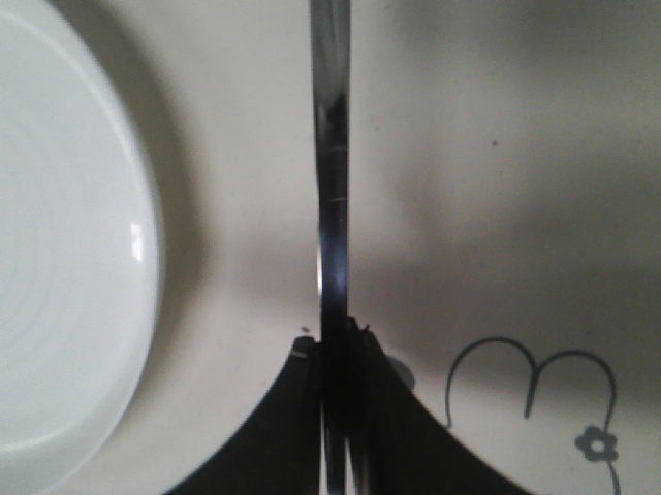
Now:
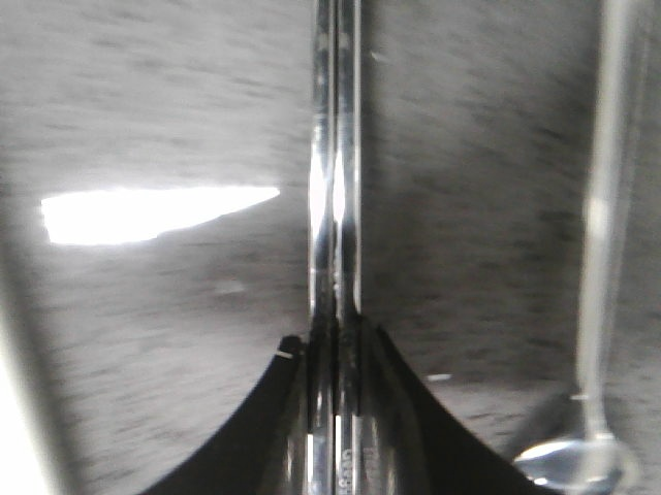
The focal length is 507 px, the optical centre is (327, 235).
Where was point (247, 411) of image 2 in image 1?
on the gripper
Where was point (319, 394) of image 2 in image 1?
moved
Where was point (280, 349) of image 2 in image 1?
on the gripper
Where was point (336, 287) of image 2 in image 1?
moved
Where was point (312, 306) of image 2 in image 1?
moved
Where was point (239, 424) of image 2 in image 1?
on the gripper
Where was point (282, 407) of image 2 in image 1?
on the gripper
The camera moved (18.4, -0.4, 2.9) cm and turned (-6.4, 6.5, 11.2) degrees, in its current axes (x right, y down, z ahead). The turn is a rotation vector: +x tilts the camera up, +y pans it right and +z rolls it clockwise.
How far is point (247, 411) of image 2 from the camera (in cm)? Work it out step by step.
In image 1: it moves with the camera, so can't triangulate
Estimated depth: about 8.2 cm
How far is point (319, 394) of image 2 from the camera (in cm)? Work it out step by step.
In image 1: it moved, so can't triangulate
Estimated depth: about 10.6 cm
